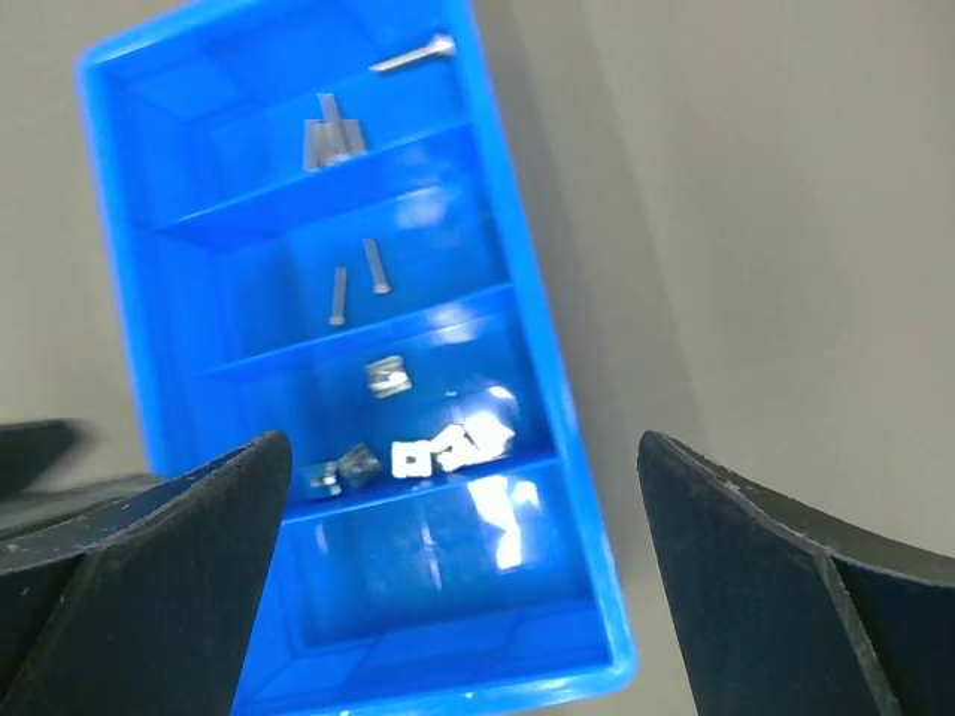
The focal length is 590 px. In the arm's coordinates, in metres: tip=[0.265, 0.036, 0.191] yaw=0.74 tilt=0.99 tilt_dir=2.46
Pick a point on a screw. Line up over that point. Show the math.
Screw: at (433, 51)
Spot straight below the gripper: (537, 432)
Offset right in the image ≈ -0.057 m
Offset up in the image ≈ 0.218 m
Image right, in the arm's axes = (cos(yaw), sin(yaw)) = (cos(0.74), sin(0.74)) = (0.738, 0.674)
Image up, in the arm's axes = (-sin(yaw), cos(yaw)) = (-0.674, 0.738)
Move = offset right × image right + offset up × image up = -0.057 × (0.738, 0.674) + 0.218 × (-0.674, 0.738) = (-0.189, 0.122) m
Target = tip + move = (0.265, 0.036) + (-0.189, 0.122) = (0.076, 0.158) m
Distance to move = √((-0.189)² + 0.122²) = 0.225 m
Already lined up (within 0.02 m)? 0.225 ≥ 0.02, so no
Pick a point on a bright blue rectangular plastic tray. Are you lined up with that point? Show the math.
Bright blue rectangular plastic tray: at (458, 592)
Spot straight below the gripper: (537, 432)
Offset right in the image ≈ -0.044 m
Offset up in the image ≈ -0.090 m
Image right, in the arm's axes = (cos(yaw), sin(yaw)) = (cos(0.74), sin(0.74)) = (0.738, 0.674)
Image up, in the arm's axes = (-sin(yaw), cos(yaw)) = (-0.674, 0.738)
Move = offset right × image right + offset up × image up = -0.044 × (0.738, 0.674) + (-0.090) × (-0.674, 0.738) = (0.028, -0.096) m
Target = tip + move = (0.265, 0.036) + (0.028, -0.096) = (0.293, -0.060) m
Distance to move = √(0.028² + (-0.096)²) = 0.100 m
Lined up (within 0.02 m)? 0.100 ≥ 0.02, so no
